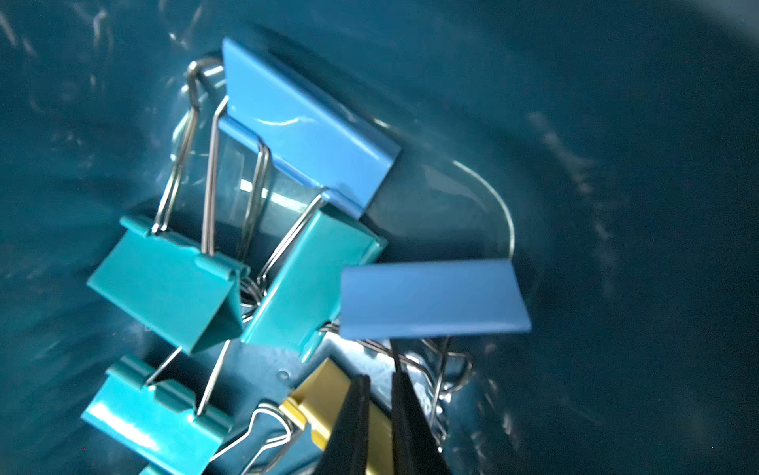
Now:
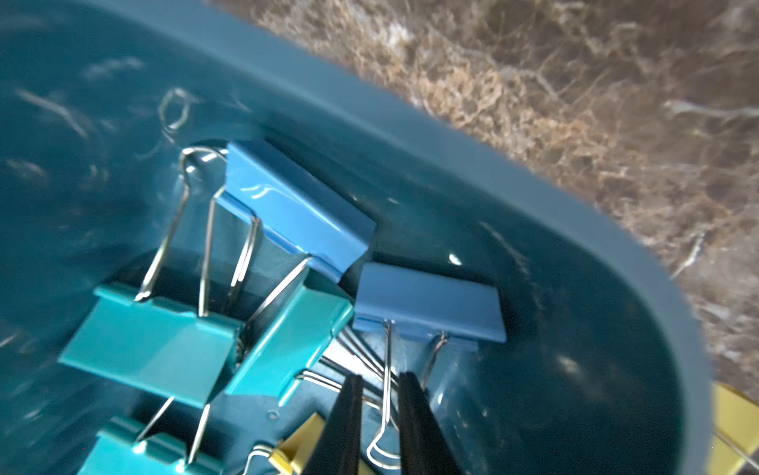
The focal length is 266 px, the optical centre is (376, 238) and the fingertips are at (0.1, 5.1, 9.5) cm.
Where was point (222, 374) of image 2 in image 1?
[220, 318]
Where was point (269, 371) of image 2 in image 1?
[286, 320]
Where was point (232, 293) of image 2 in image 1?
[246, 233]
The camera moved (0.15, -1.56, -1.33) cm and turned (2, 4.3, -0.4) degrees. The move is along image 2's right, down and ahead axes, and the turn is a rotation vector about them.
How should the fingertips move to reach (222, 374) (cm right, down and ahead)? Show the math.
Same point in image 1: (220, 318)
Lens distortion: small, but non-square pixels can throw off triangulation
Estimated depth ≈ 10.2 cm
Right of the camera ≈ -5.9 cm
Down from the camera ≈ 4.9 cm
From the fingertips = (right, down, depth) - fingertips = (-5.9, 4.9, 10.2) - (0.1, 5.1, 9.5) = (-6.0, -0.2, 0.7) cm
Is that point where the fingertips would close? no
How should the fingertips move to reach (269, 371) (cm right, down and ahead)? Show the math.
Same point in image 1: (286, 320)
Lens distortion: small, but non-square pixels can throw off triangulation
Estimated depth ≈ 9.9 cm
Right of the camera ≈ -4.0 cm
Down from the camera ≈ 4.6 cm
From the fingertips = (right, down, depth) - fingertips = (-4.0, 4.6, 9.9) - (0.1, 5.1, 9.5) = (-4.1, -0.5, 0.4) cm
Is that point where the fingertips would close? maybe
